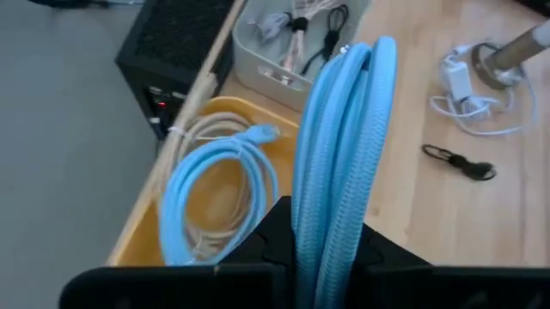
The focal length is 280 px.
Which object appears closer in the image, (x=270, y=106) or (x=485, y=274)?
(x=485, y=274)

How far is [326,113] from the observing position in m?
0.075

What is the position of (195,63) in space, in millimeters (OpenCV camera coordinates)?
(-202, -233, 687)

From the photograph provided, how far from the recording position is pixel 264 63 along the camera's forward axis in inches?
11.74

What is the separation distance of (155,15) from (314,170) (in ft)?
2.635

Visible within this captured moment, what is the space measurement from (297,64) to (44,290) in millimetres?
1077

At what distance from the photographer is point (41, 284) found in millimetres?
885

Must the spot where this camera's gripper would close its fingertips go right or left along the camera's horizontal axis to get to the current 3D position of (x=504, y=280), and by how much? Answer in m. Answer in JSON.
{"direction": "right", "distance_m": 0.019}

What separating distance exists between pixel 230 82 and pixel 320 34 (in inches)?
6.23

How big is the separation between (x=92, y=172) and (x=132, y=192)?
0.162 m

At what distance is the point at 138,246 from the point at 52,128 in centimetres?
104.9

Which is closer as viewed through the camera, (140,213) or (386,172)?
(140,213)

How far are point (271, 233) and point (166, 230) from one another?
0.552ft

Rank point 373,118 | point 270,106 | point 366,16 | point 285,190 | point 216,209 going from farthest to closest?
point 366,16 > point 270,106 > point 285,190 > point 216,209 > point 373,118

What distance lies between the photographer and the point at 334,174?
74mm

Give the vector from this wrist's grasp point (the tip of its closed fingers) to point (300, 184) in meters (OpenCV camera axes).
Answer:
(-0.004, -0.012, -0.032)

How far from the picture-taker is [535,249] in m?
0.424

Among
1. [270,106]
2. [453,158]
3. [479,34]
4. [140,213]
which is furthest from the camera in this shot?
[479,34]

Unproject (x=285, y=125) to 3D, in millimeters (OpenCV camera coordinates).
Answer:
(9, -33, 296)

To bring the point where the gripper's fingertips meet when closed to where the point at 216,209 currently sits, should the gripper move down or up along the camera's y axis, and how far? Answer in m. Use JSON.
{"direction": "down", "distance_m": 0.036}

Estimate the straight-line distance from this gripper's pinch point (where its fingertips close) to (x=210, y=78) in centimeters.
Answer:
18.7

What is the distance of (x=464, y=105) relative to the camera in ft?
1.432

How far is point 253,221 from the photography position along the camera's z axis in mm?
280

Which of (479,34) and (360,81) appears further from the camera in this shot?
(479,34)

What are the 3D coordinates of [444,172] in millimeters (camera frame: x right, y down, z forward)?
(253, 24, 417)

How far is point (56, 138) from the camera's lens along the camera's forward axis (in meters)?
1.010

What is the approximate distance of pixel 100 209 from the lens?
3.211 ft
